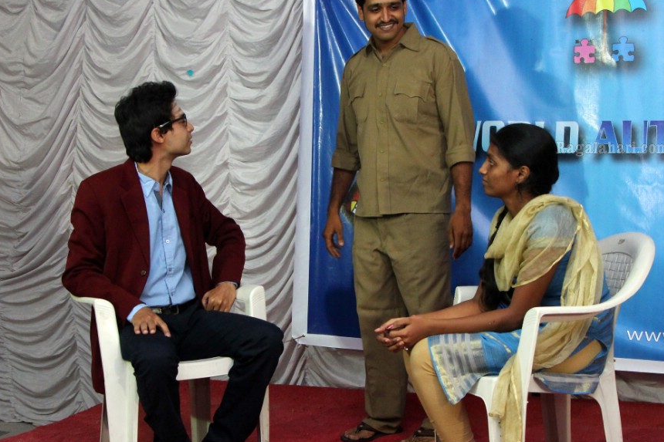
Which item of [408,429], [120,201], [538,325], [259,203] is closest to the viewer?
[538,325]

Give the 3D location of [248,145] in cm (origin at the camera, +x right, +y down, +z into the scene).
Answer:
(-44, -40, 498)

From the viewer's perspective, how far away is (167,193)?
137 inches

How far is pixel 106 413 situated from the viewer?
3400mm

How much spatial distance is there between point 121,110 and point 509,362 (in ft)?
5.47

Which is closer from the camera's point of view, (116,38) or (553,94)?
(553,94)

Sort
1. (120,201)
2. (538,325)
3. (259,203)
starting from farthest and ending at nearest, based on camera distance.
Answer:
(259,203)
(120,201)
(538,325)

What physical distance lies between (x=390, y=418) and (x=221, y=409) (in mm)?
857

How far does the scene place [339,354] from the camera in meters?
4.90

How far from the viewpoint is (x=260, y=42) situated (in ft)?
16.2

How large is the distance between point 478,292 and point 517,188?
0.40m

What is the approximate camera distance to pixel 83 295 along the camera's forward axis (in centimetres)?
321

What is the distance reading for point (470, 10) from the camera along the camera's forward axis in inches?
170

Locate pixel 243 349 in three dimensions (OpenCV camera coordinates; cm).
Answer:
(-30, 44, 324)

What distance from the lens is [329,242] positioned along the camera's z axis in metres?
4.02

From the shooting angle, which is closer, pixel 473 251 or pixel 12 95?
pixel 473 251

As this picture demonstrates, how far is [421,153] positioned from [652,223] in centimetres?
115

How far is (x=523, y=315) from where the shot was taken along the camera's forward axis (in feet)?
9.37

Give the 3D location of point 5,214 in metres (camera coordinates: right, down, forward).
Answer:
(-1.93, -0.04, 5.61)

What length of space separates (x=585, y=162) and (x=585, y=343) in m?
1.47

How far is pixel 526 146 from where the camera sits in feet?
9.63

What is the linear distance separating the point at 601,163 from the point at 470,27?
33.7 inches
